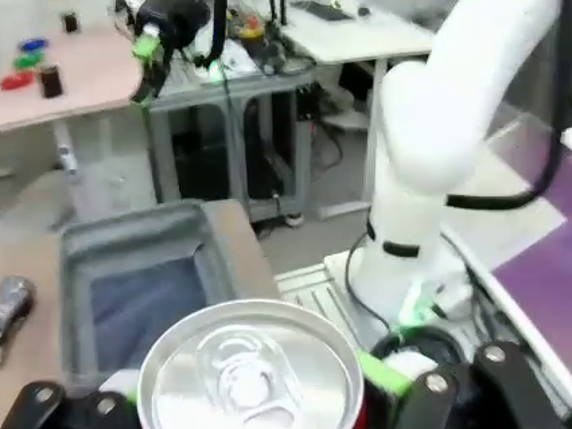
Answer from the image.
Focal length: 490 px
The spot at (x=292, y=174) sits 2.12 m from the camera.
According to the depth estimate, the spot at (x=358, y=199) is 2.32 m from the camera.
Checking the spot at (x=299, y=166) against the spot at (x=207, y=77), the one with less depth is the spot at (x=207, y=77).
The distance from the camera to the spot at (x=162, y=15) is 0.56 m.
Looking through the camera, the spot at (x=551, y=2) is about 0.44 m away.
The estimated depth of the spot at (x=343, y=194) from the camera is 2.36 m.
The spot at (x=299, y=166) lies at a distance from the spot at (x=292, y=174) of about 0.23 m.
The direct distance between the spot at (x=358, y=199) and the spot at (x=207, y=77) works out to 1.01 m.
